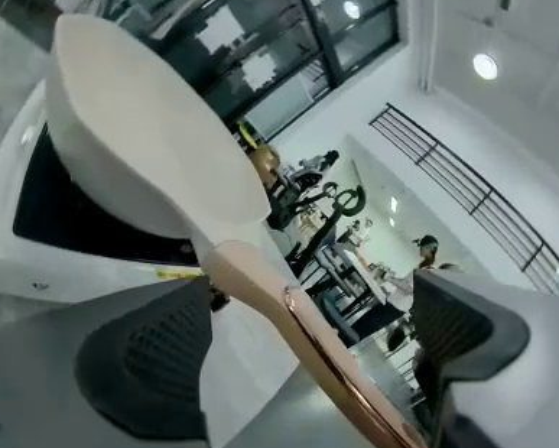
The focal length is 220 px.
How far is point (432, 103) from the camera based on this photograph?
11.926 ft

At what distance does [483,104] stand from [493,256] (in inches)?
128.81

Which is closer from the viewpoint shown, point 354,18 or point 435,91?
point 354,18

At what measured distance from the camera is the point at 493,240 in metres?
2.816

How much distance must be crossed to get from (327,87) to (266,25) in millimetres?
1762

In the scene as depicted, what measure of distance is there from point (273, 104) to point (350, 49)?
1.793 meters

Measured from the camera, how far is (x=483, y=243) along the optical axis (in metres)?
2.904

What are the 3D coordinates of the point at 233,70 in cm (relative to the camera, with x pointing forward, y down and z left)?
(252.0, -205.5, 71.9)

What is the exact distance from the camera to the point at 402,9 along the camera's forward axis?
2.262 meters

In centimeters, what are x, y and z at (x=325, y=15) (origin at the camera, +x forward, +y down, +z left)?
(226.2, -310.4, -58.3)

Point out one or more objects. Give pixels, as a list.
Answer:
- handle (325,356)
- pan (136,133)

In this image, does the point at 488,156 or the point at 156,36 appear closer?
the point at 156,36

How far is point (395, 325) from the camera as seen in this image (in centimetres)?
195.8

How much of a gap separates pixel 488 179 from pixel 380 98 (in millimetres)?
2866

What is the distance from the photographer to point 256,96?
3029 millimetres

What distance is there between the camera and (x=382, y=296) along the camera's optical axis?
2.021 m

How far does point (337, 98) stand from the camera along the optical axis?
11.148 feet
